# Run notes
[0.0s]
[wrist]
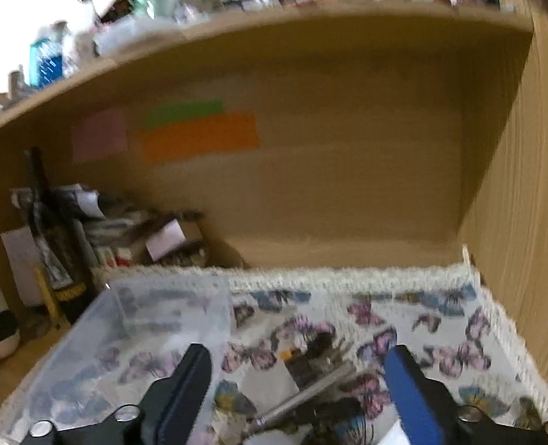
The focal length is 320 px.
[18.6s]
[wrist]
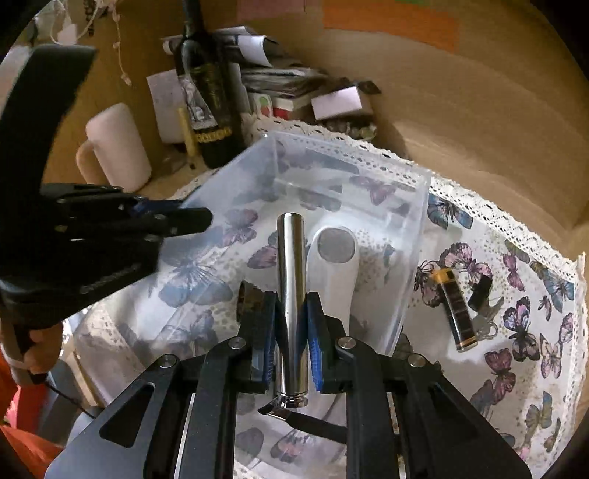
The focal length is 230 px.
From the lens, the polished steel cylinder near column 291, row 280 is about 0.113 m away.
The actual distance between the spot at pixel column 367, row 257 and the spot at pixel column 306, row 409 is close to 0.141 m.
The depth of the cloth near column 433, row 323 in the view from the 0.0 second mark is 0.334 m.
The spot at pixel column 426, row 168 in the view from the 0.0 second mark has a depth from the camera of 0.442 m.
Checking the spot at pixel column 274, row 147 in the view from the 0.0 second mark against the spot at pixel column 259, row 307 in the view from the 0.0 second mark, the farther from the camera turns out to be the spot at pixel column 274, row 147 in the view from the 0.0 second mark.
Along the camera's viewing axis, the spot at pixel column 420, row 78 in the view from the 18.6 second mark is 0.217 m out.
